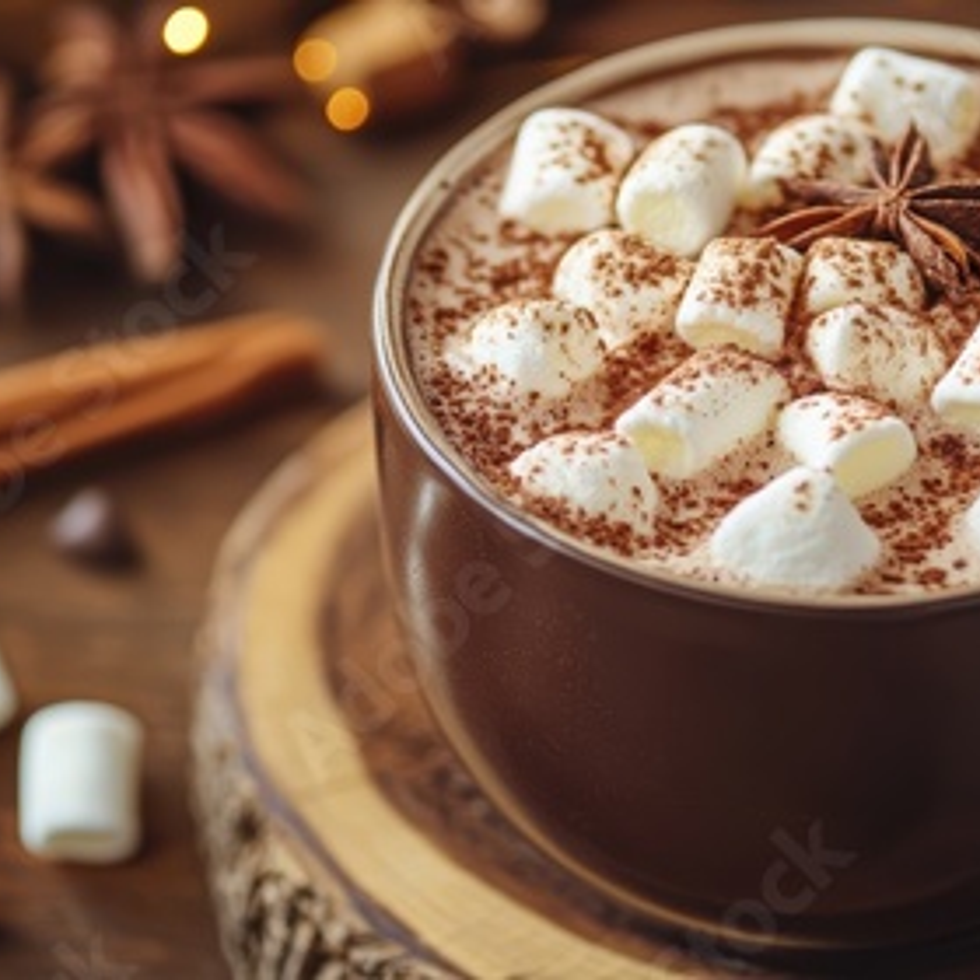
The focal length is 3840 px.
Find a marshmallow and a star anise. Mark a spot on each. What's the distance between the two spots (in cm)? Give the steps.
Marshmallow: pixel (796, 533), depth ~ 37.0 cm
Star anise: pixel (908, 215), depth ~ 40.1 cm
Offset in the image plane ~ 3.6 cm
Depth offset = 40.1 - 37.0 = 3.1 cm
Straight-line distance = sqrt(offset in the image plane**2 + depth offset**2) = sqrt(3.6**2 + 3.1**2) = 4.8 cm
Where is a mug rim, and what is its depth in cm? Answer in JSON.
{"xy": [841, 40], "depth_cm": 43.3}
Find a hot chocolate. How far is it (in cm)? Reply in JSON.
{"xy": [838, 323], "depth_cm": 38.8}
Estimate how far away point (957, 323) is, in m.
0.397
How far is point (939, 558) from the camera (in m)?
0.377
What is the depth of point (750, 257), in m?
0.396
